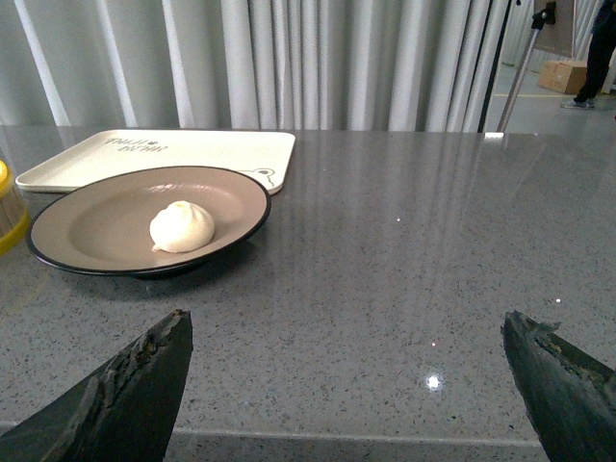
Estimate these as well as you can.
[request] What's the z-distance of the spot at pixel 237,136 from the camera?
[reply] That's 73.7 cm.
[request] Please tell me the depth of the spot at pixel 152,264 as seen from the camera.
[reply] Somewhere near 30.7 cm.
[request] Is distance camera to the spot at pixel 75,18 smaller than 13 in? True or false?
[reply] false
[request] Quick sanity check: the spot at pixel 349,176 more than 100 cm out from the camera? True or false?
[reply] false
